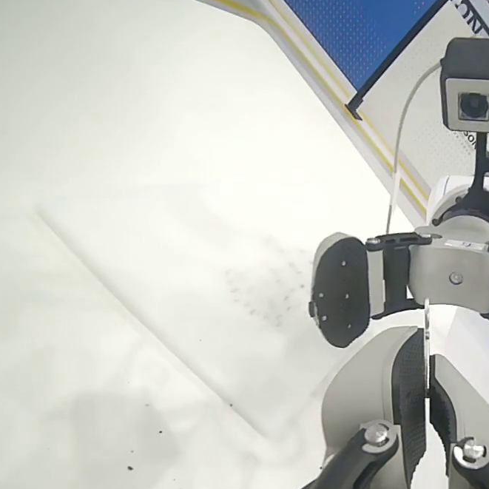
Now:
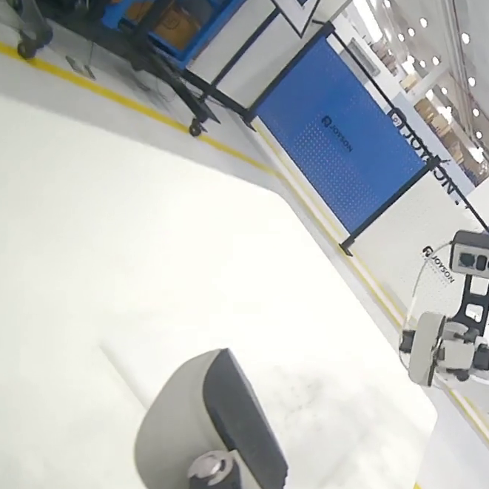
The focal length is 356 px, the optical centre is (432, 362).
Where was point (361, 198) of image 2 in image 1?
[367, 42]
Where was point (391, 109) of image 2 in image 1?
out of view
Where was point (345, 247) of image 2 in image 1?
[353, 108]
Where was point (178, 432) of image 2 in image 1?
moved
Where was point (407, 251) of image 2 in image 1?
[426, 110]
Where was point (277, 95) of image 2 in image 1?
out of view
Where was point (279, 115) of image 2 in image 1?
out of view
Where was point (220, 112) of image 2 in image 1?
out of view
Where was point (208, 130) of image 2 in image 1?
out of view
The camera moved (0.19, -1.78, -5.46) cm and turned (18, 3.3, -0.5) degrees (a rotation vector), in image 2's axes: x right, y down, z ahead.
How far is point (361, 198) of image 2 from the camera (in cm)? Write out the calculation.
Same point in image 1: (367, 42)
Lens distortion: too large to triangulate
Depth by eye ≈ 330.8 cm
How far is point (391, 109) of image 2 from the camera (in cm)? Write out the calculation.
Same point in image 1: out of view, so can't triangulate
Depth by eye ≈ 310.4 cm
